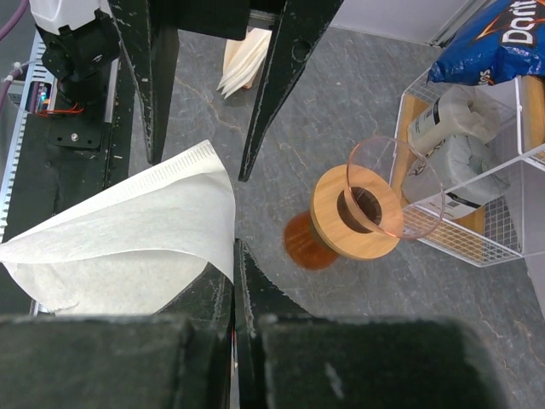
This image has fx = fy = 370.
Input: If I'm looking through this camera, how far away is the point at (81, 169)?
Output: about 49.3 centimetres
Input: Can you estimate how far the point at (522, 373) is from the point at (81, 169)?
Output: about 74.7 centimetres
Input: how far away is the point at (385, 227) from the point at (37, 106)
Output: about 50.9 centimetres
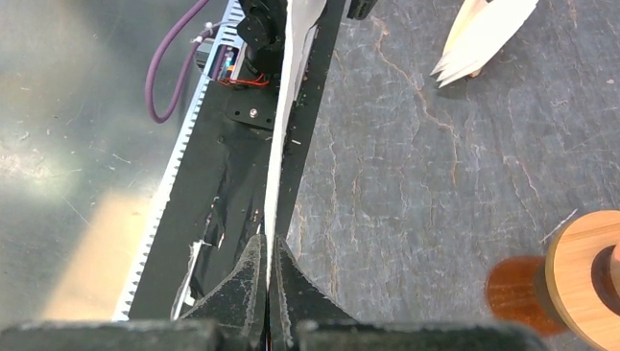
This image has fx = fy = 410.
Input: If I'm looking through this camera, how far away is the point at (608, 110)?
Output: about 58.3 centimetres
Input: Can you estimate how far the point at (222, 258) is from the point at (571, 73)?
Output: about 52.9 centimetres
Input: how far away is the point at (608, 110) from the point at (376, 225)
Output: about 35.8 centimetres
